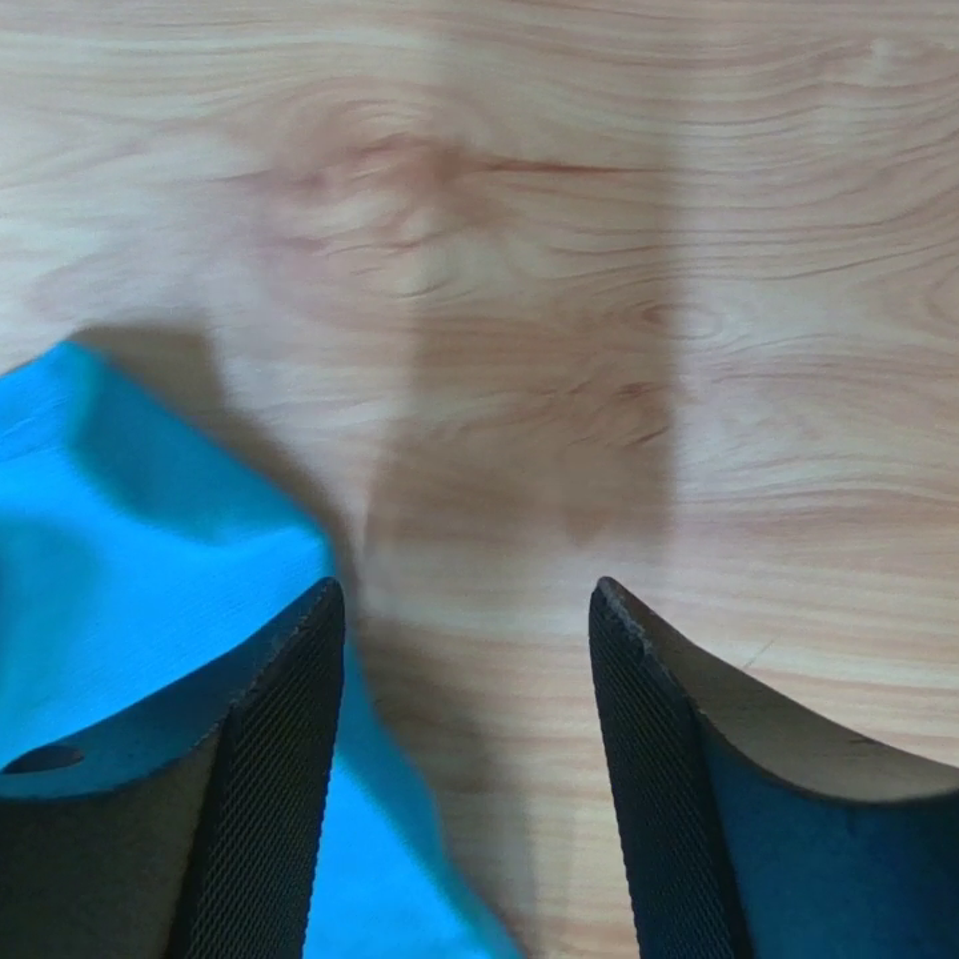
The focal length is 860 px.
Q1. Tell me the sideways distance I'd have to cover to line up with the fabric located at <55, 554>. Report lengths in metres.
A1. Left by 0.077 m.

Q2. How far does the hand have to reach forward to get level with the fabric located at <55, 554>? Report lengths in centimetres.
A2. 0.8 cm.

